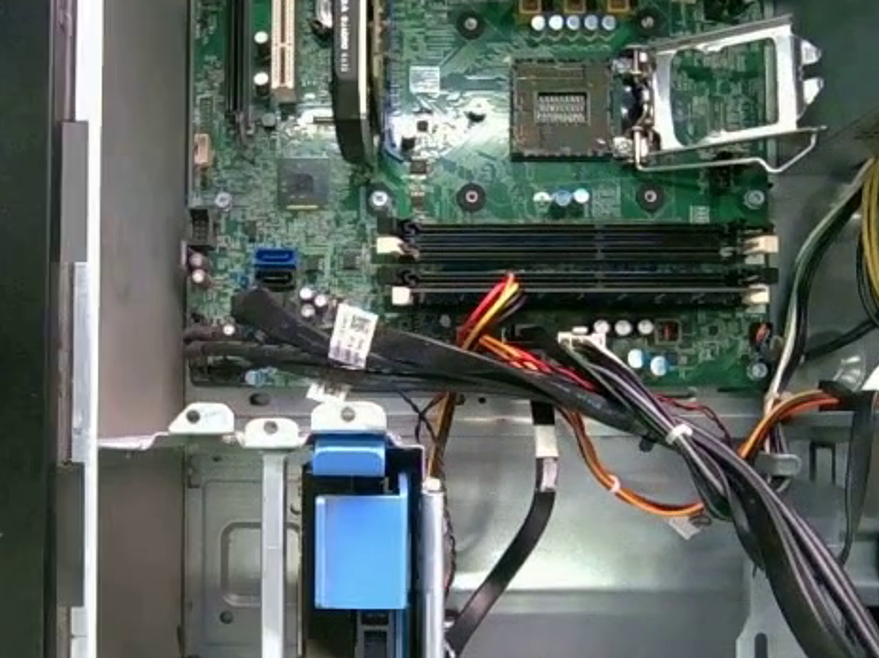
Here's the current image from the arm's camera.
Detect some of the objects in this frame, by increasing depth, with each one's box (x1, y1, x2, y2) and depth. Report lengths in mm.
- blue plastic drive bracket: [311, 434, 387, 479]; 169 mm
- blue plastic drive bracket: [315, 473, 411, 611]; 173 mm
- black flat cable: [447, 402, 558, 656]; 268 mm
- black RAM slot: [406, 271, 749, 311]; 293 mm
- black RAM slot: [417, 241, 739, 270]; 306 mm
- black RAM slot: [402, 222, 755, 256]; 309 mm
- metal CPU socket bracket: [615, 15, 824, 175]; 310 mm

